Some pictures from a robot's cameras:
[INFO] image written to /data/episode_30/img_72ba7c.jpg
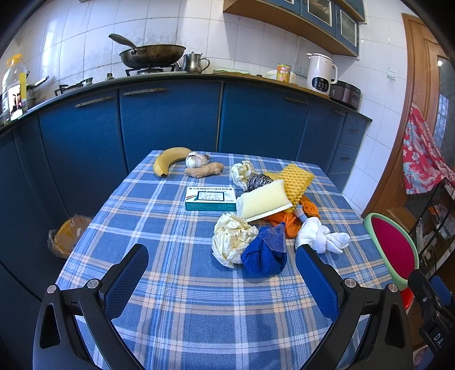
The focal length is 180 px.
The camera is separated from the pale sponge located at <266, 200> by twenty-seven centimetres.
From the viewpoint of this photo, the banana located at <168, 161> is forty-two centimetres away.
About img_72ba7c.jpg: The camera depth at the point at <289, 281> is twenty-one centimetres.
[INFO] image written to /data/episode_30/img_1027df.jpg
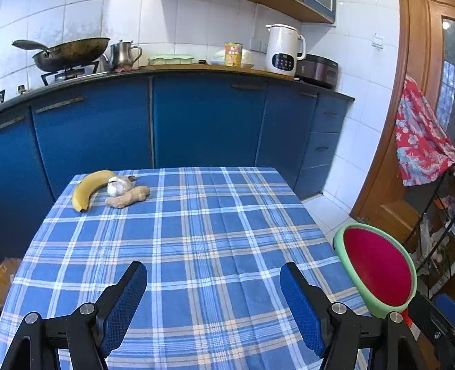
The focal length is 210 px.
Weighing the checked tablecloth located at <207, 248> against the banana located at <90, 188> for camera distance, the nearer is the checked tablecloth.
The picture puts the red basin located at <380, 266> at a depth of forty-four centimetres.
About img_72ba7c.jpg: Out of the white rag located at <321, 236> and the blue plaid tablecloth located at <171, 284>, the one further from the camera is the white rag.
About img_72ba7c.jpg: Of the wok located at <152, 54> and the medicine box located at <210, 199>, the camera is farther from the wok.
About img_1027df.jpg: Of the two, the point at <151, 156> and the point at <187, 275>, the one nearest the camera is the point at <187, 275>.
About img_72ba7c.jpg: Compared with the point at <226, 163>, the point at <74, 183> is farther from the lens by eight centimetres.
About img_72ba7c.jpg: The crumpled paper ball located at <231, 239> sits twenty-one centimetres from the camera.
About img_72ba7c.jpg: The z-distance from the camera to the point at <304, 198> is thirty-two centimetres.
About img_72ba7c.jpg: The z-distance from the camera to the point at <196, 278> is twenty centimetres.
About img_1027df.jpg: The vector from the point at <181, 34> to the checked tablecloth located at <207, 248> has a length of one hundred sixteen centimetres.
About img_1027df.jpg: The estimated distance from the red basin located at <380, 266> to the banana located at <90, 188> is seventy-four centimetres.
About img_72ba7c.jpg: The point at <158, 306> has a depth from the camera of sixteen centimetres.
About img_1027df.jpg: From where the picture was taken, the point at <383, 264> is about forty-three centimetres away.
